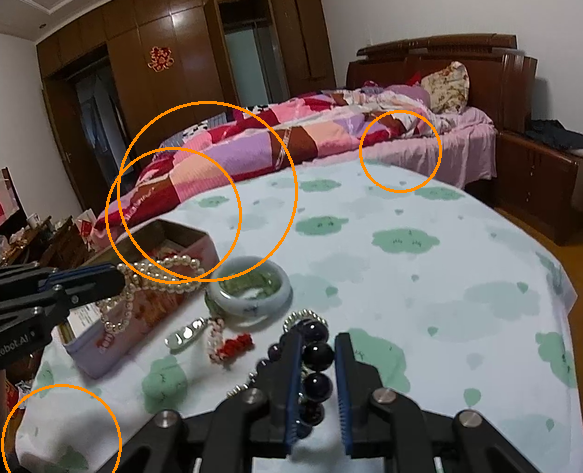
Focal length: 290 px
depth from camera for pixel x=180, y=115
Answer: 2.966 metres
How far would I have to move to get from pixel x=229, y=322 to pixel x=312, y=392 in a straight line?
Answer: 0.150 metres
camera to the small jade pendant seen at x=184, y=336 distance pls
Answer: 0.235 metres
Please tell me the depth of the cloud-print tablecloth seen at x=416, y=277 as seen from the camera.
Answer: 0.231 metres
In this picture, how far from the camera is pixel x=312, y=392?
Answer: 0.107 metres
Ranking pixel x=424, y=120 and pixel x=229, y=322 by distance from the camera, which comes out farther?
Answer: pixel x=424, y=120
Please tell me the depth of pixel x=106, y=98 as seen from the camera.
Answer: 3.613 metres
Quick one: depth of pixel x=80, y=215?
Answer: 2.474 metres
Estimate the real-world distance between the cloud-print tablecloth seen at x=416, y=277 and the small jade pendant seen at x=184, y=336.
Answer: 0.216 metres
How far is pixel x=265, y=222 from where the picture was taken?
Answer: 0.391 metres
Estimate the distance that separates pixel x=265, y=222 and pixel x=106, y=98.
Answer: 5.065 metres
